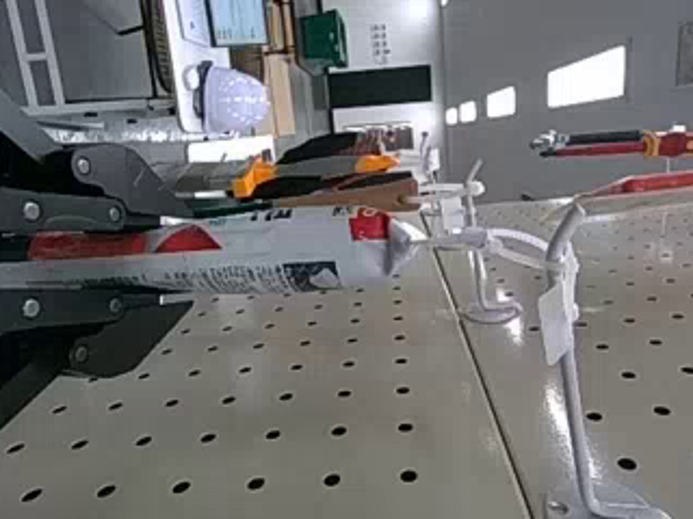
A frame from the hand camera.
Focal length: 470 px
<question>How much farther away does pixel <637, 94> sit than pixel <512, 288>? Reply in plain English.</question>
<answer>190 cm, approximately.</answer>
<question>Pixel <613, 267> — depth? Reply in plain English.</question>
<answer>Maybe 36 cm.</answer>
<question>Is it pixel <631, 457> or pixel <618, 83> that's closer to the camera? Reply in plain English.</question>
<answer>It looks like pixel <631, 457> is nearer.</answer>
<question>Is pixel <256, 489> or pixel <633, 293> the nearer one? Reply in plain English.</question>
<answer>Pixel <256, 489> is closer to the camera.</answer>
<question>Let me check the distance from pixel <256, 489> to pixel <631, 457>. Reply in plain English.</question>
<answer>Approximately 14 cm.</answer>
